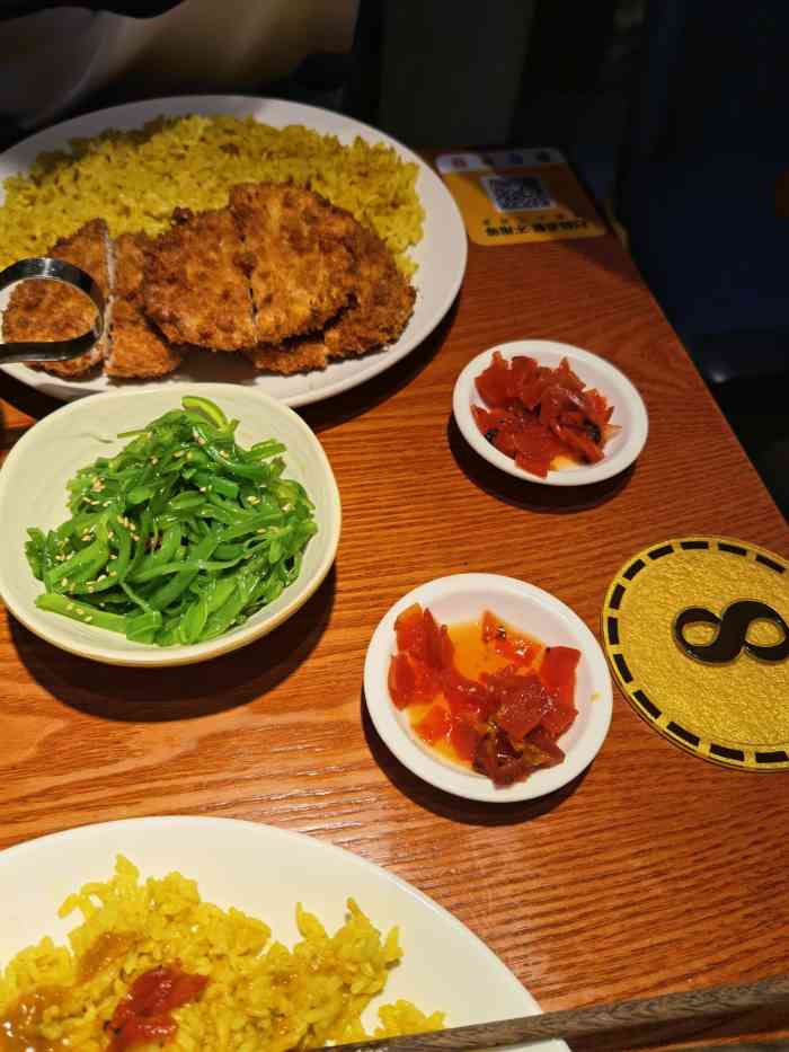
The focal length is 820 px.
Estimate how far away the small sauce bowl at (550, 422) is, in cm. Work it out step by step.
Edges: (452, 413), (647, 413)
Actual span ≈ 9.1 cm
Span in pixels = 647 − 452 = 195 px
Distance from the camera = focal length × actual span / span in pixels = 820 × 9.1 / 195 = 38.3 cm
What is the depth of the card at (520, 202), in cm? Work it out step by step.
Edges: (435, 161), (605, 232)
Actual span ≈ 11.3 cm
Span in pixels = √((605 − 435)² + (232 − 161)²) = 184 px
Distance from the camera = focal length × actual span / span in pixels = 820 × 11.3 / 184 = 50.4 cm
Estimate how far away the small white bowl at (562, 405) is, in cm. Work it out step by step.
Edges: (451, 411), (647, 411)
Actual span ≈ 9.1 cm
Span in pixels = 647 − 451 = 196 px
Distance from the camera = focal length × actual span / span in pixels = 820 × 9.1 / 196 = 38.1 cm
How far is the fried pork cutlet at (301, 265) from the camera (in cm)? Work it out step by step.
Edges: (282, 184), (282, 344)
Actual span ≈ 7.7 cm
Span in pixels = 344 − 184 = 160 px
Distance from the camera = focal length × actual span / span in pixels = 820 × 7.7 / 160 = 39.5 cm
